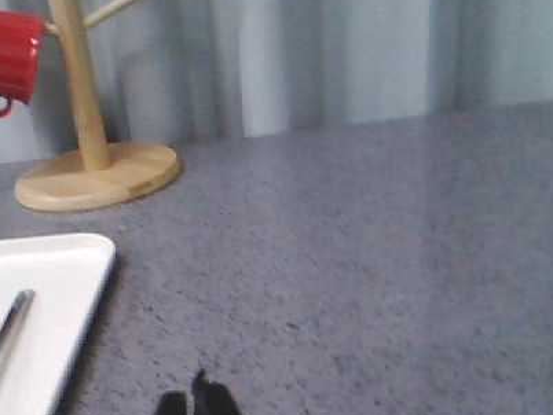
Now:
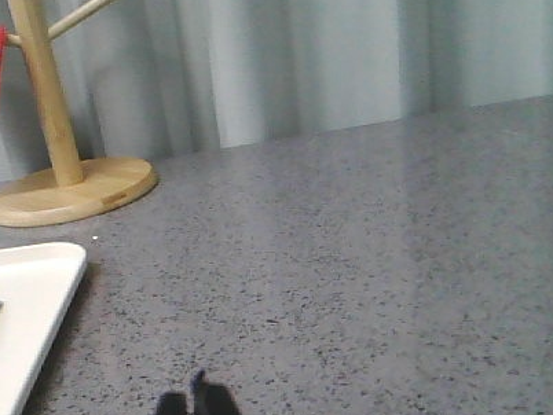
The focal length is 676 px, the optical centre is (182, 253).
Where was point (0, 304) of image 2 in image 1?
[33, 293]
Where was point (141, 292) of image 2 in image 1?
[166, 287]
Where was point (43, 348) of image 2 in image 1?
[76, 342]
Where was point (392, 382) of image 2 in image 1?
[405, 394]
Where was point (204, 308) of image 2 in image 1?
[227, 308]
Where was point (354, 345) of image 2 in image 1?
[370, 354]
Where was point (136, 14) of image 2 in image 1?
[169, 3]
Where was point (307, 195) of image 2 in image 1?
[329, 194]
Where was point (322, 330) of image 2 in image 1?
[340, 337]
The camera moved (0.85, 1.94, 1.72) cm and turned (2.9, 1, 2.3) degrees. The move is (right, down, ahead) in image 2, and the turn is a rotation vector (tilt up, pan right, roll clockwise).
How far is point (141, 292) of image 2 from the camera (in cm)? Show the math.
In image 1: (166, 287)
Lens distortion: small
Corrected for the turn = (166, 287) rotated by (-2.9, -1, -2.3) degrees = (156, 322)
Shift in y = 322 - 292 = 30 px
Pixels from centre = 322 - 253 = 69 px
Depth = (focal length * move down - pixels from centre * move ahead) / shift = (676 * 1.94 - 69 * 1.72) / 30 = (1311.44 - 118.68) / 30 = 1192.76 / 30 = 39.8 cm
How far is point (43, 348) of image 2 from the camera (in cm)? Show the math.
In image 1: (76, 342)
Lens distortion: small
Corrected for the turn = (76, 342) rotated by (-2.9, -1, -2.3) degrees = (67, 382)
Shift in y = 382 - 348 = 34 px
Pixels from centre = 382 - 253 = 129 px
Depth = (focal length * move down - pixels from centre * move ahead) / shift = (676 * 1.94 - 129 * 1.72) / 34 = (1311.44 - 221.88) / 34 = 1089.56 / 34 = 32.0 cm
